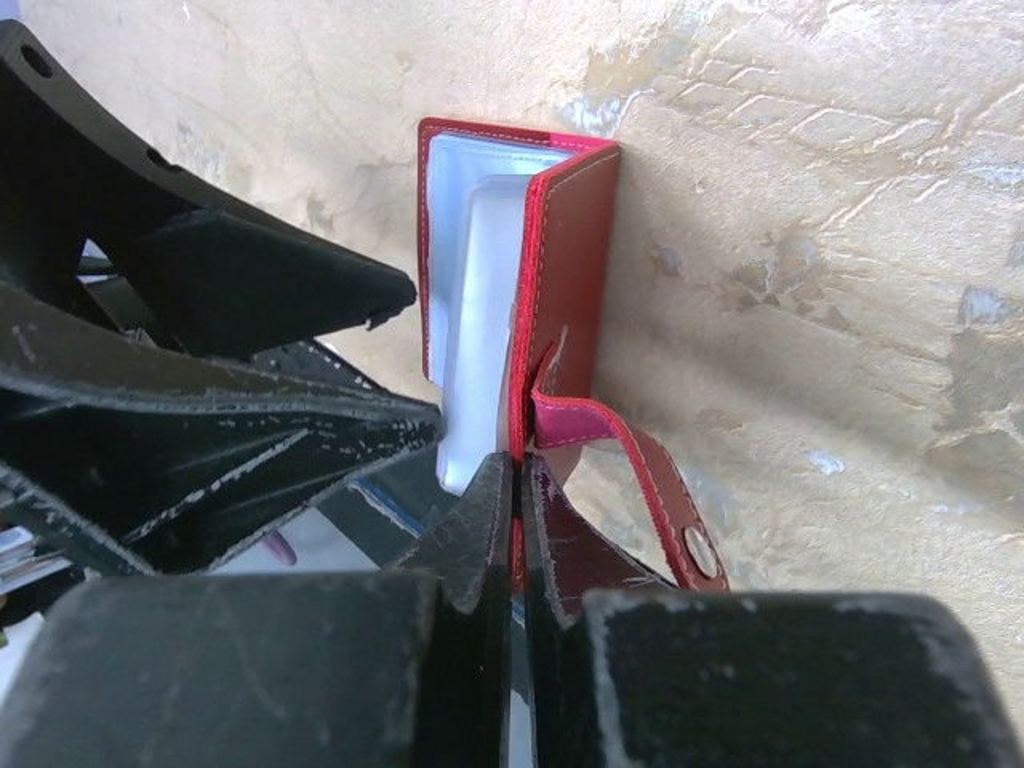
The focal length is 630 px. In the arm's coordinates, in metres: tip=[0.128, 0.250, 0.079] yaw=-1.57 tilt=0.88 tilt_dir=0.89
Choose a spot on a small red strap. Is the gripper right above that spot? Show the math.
Small red strap: pixel (564, 420)
Where the gripper would land: (669, 393)
Gap right in the image ≈ 0.016 m (as if seen from straight overhead; perspective puts the point's pixel left of the landing spot)
Gap up in the image ≈ 0.018 m (as if seen from straight overhead; perspective puts the point's pixel below the landing spot)
Image right, in the arm's axes = (cos(yaw), sin(yaw)) = (cos(-1.57), sin(-1.57)) = (0.001, -1.000)
Image up, in the arm's axes = (-sin(yaw), cos(yaw)) = (1.000, 0.001)
Move = gap right × image right + gap up × image up = 0.016 × (0.001, -1.000) + 0.018 × (1.000, 0.001) = (0.018, -0.016) m
Target = tip + move = (0.128, 0.250) + (0.018, -0.016) = (0.146, 0.234) m
Distance to move = √(0.018² + (-0.016)²) = 0.024 m
Lined up (within 0.02 m)? 0.024 ≥ 0.02, so no
